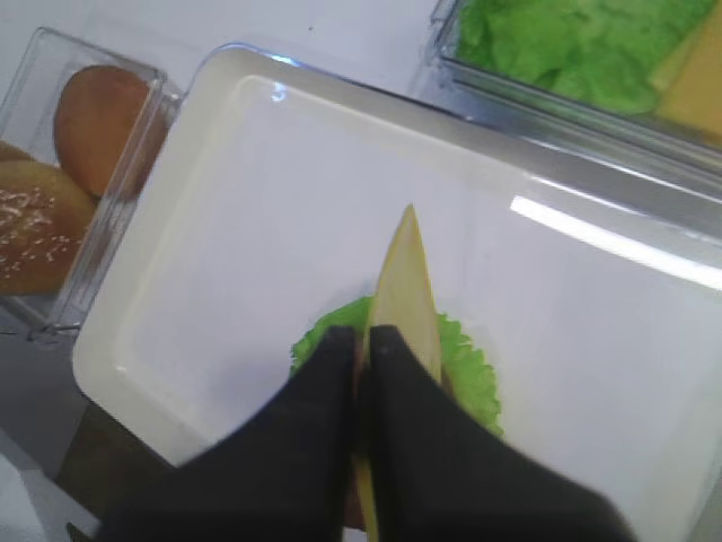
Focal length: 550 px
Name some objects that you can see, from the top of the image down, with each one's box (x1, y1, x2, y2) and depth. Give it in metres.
1. clear plastic container: [429, 0, 722, 201]; 0.242 m
2. green lettuce leaf: [456, 0, 716, 114]; 0.258 m
3. clear plastic container: [0, 28, 180, 336]; 0.450 m
4. white tray: [73, 46, 722, 542]; 0.353 m
5. brown bread bun: [54, 65, 167, 195]; 0.373 m
6. brown bread bun: [0, 140, 33, 163]; 0.390 m
7. brown bread bun: [0, 161, 95, 295]; 0.367 m
8. green lettuce leaf: [291, 297, 503, 436]; 0.267 m

